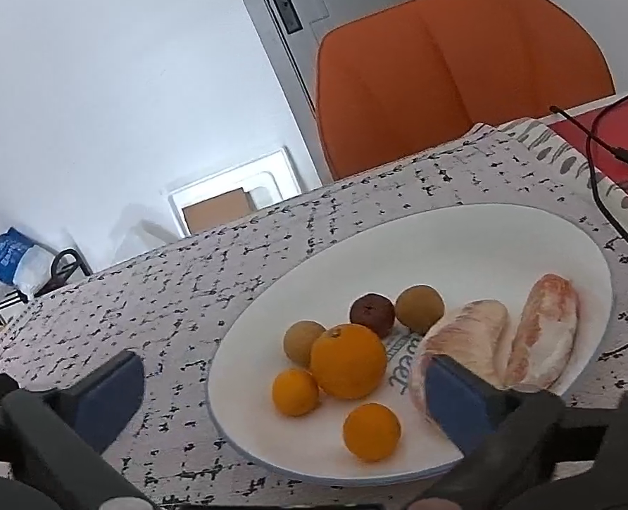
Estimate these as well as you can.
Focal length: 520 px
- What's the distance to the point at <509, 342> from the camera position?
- 242mm
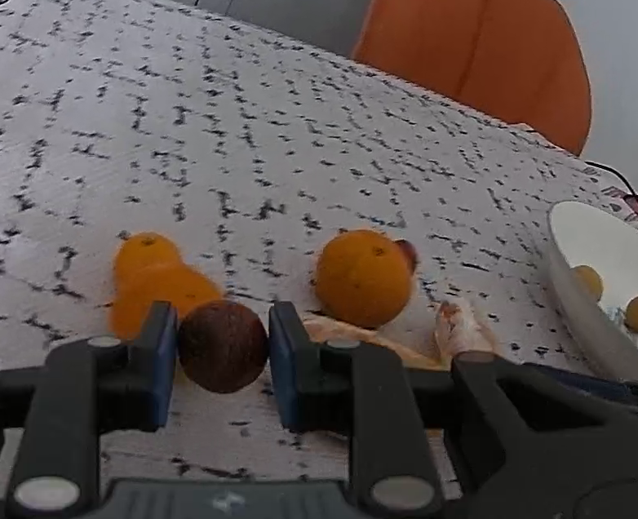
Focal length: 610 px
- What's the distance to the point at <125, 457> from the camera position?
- 163mm
